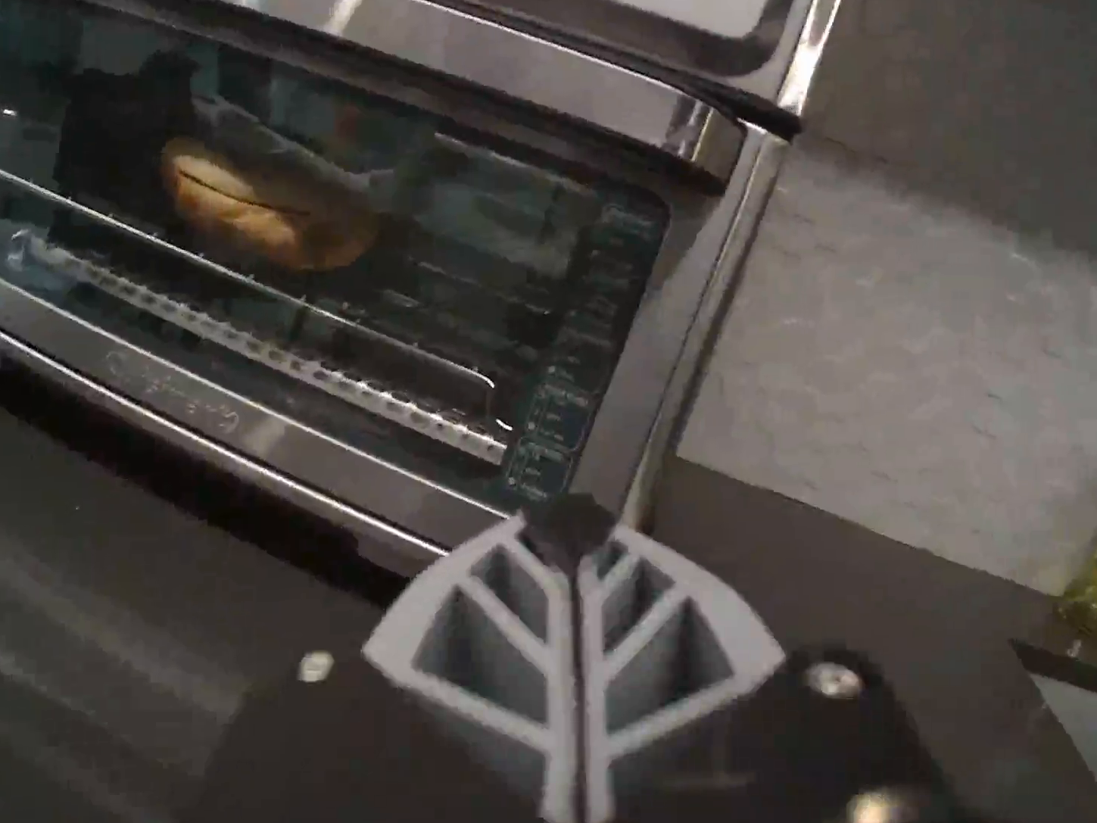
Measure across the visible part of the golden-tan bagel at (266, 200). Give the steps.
Physical size ≈ 3.6 cm
Endpoints: (251, 254), (276, 169)
Size in pixels = √((276 - 251)² + (254 - 169)²) = 89 px
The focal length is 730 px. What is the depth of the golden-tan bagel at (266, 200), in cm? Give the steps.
Distance from the camera = focal length × physical size / size in pixels = 730 × 3.6 / 89 = 29.5 cm
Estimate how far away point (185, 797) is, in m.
0.192
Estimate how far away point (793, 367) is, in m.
0.632
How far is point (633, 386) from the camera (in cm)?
26.4
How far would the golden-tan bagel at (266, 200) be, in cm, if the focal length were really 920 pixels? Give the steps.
Distance from the camera = focal length × physical size / size in pixels = 920 × 3.6 / 89 = 37.2 cm
